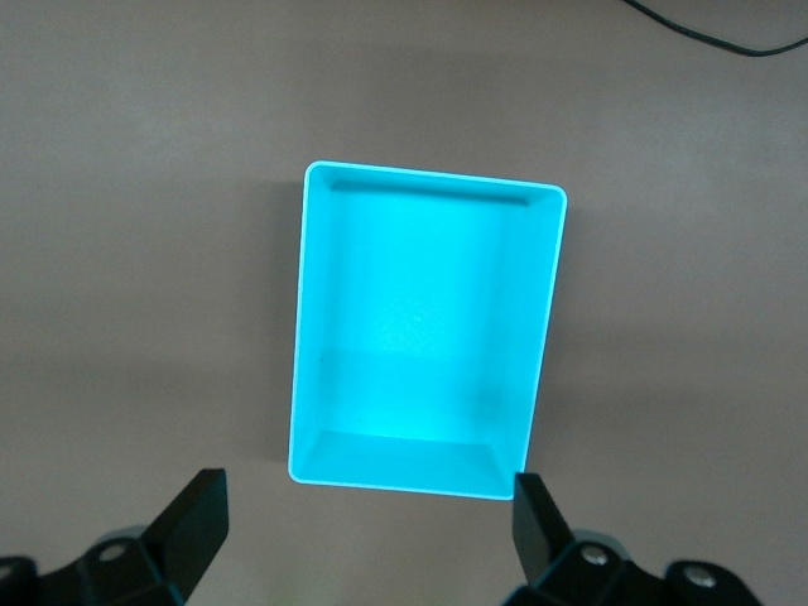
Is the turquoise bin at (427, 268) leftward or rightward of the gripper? right
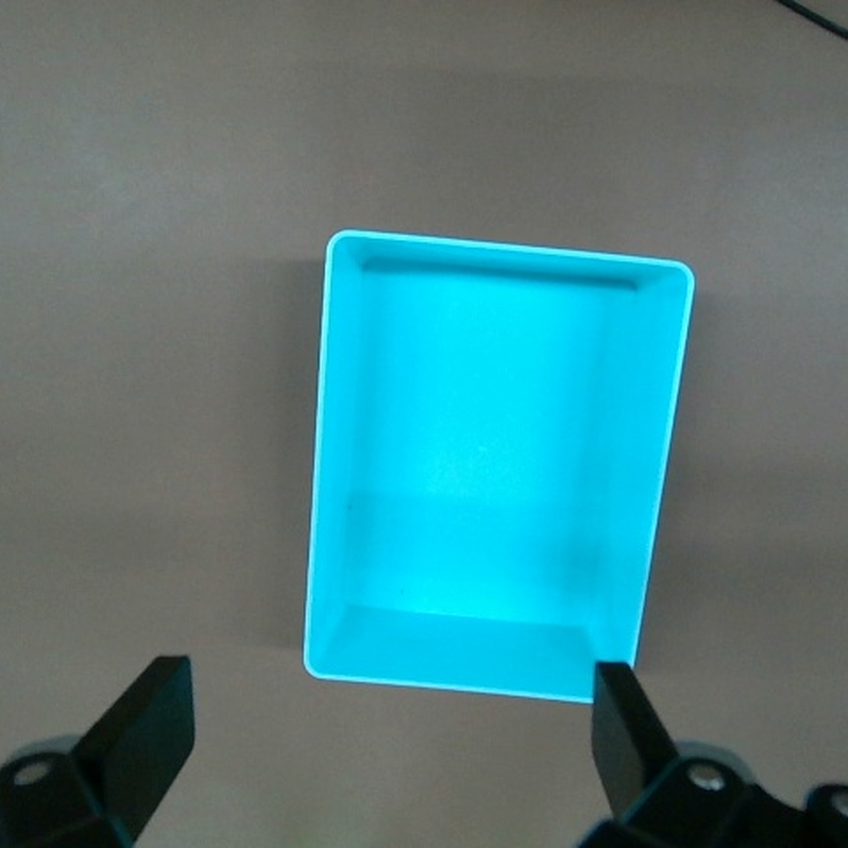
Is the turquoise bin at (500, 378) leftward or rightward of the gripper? right
